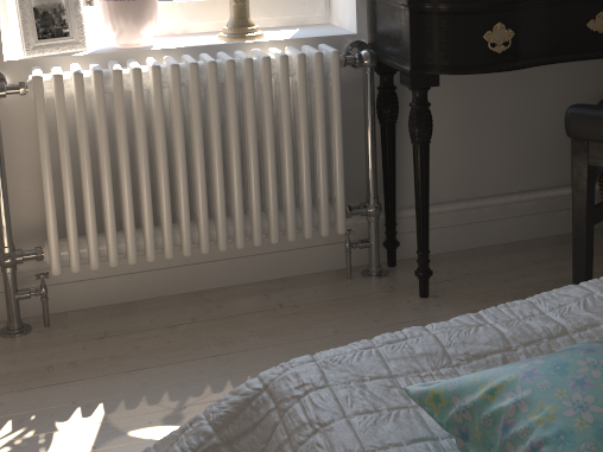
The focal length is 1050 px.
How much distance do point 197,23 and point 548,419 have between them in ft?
7.44

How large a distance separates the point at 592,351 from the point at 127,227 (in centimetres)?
185

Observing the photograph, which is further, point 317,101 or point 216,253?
point 216,253

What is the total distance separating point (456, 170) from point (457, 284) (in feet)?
1.25

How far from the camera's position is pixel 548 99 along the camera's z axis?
3.18 meters

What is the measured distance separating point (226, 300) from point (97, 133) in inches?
23.6

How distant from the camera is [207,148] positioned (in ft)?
9.48

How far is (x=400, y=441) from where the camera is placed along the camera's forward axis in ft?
3.93

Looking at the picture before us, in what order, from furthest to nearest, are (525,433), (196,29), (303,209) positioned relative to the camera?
(196,29) > (303,209) > (525,433)

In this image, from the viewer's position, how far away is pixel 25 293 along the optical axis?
2.81 m

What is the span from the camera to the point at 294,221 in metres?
2.89

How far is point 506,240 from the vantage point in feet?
10.7

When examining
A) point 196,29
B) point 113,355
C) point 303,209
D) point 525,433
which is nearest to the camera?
point 525,433

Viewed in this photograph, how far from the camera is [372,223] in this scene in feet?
9.90

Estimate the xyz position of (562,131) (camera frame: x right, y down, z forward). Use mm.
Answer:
(815, -293, 3220)

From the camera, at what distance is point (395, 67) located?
274 cm

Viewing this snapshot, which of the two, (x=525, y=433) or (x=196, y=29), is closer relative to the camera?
(x=525, y=433)

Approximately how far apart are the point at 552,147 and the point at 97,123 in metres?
1.41

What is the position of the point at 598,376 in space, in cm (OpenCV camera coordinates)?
(29, 15, 103)

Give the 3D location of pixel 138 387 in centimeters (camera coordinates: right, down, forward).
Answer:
(-37, 36, 250)

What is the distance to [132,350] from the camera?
2690mm

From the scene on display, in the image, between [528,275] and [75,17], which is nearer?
[75,17]

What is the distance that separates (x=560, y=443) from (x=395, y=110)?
2.07 meters
